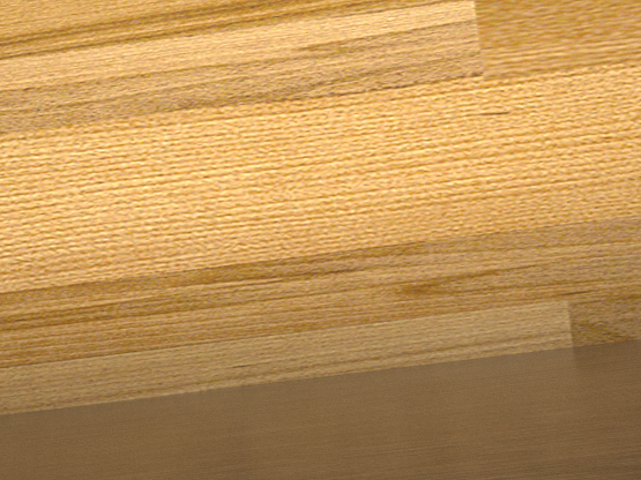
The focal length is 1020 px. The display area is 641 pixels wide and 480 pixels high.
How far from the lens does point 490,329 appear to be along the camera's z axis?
1.24 m

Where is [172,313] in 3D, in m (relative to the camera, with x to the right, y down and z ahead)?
(-0.18, 0.09, 1.26)

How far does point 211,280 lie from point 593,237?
18.4 inches

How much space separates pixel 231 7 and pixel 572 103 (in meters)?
0.43

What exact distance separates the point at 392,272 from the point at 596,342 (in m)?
0.26

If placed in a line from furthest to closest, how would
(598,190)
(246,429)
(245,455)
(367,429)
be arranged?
(598,190) > (246,429) > (367,429) > (245,455)

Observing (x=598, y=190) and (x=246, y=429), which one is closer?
(x=246, y=429)

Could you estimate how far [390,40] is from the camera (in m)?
1.26

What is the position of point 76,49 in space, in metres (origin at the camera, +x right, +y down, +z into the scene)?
(-0.30, -0.24, 1.28)

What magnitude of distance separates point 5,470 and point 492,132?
2.37 ft

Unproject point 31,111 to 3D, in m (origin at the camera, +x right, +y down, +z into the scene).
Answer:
(-0.36, -0.16, 1.28)

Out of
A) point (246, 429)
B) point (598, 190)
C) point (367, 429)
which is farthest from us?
point (598, 190)

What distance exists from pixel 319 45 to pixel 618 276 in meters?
0.46

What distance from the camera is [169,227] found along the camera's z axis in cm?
126

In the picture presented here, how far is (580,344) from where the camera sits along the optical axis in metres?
1.24

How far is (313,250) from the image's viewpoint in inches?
49.4

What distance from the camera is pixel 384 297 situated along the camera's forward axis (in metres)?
1.25

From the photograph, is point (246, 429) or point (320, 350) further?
point (320, 350)

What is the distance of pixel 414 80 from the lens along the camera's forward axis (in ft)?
4.13

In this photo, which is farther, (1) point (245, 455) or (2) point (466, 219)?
(2) point (466, 219)

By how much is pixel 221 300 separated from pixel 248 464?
603mm

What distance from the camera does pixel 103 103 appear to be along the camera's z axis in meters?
1.27

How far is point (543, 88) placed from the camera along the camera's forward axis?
4.11 ft
